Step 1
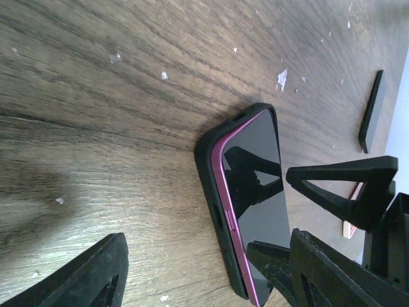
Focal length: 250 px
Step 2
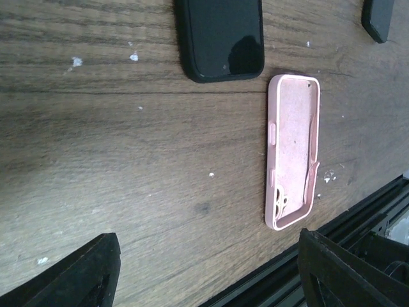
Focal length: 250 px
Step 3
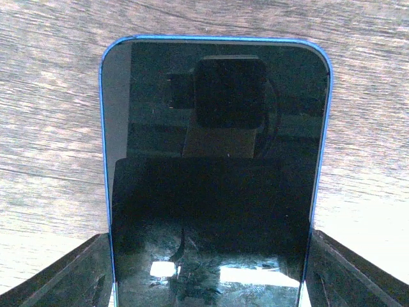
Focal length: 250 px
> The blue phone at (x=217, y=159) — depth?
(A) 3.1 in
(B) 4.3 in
A
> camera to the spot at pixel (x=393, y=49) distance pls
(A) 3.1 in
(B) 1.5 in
A
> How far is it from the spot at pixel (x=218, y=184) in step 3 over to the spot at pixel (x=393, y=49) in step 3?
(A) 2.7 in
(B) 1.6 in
A
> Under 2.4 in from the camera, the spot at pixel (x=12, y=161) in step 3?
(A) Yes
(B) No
B
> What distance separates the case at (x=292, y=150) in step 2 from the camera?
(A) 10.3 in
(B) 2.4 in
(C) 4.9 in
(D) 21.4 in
A
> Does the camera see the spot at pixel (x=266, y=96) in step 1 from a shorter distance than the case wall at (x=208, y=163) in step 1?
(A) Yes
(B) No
B
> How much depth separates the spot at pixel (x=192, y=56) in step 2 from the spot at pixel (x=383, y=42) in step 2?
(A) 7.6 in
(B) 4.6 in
A
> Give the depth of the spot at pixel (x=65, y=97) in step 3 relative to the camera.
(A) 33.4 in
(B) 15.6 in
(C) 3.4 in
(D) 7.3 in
C
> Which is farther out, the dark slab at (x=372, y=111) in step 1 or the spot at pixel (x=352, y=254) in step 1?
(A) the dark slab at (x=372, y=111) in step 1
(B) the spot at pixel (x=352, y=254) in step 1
B
